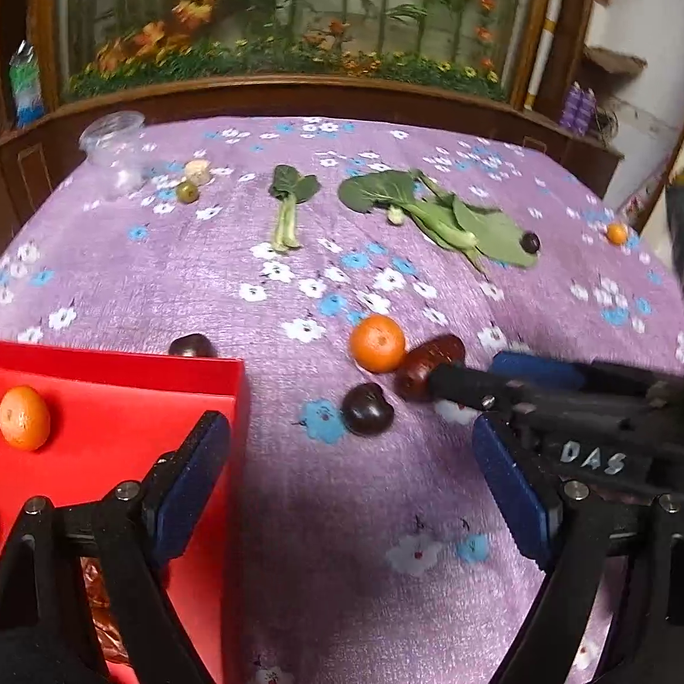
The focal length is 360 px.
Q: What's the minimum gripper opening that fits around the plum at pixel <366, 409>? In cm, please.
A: 2.5
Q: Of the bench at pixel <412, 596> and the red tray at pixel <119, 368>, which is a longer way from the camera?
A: red tray
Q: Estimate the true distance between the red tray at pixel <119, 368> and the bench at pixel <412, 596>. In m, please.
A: 0.191
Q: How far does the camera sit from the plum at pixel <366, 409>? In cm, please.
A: 17.9
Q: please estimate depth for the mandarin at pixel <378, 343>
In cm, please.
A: 20.2
